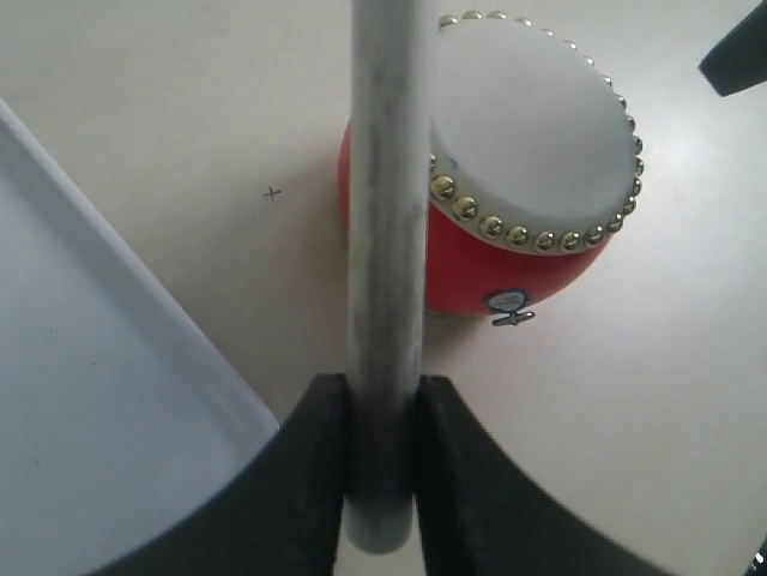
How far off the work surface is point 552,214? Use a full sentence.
Measured up from the work surface, point 552,214 is at 103 mm.

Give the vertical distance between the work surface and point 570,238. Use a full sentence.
Point 570,238 is 99 mm above the work surface.

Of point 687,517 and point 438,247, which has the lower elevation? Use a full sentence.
Of point 687,517 and point 438,247, point 687,517 is lower.

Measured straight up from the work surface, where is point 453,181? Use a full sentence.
Relative to the work surface, the height of point 453,181 is 101 mm.

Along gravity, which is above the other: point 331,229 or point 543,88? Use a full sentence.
Of point 331,229 and point 543,88, point 543,88 is higher.

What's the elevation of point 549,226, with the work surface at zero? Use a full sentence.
Measured up from the work surface, point 549,226 is at 102 mm.

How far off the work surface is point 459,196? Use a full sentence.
Measured up from the work surface, point 459,196 is at 100 mm.

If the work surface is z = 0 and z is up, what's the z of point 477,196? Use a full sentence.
Measured up from the work surface, point 477,196 is at 102 mm.

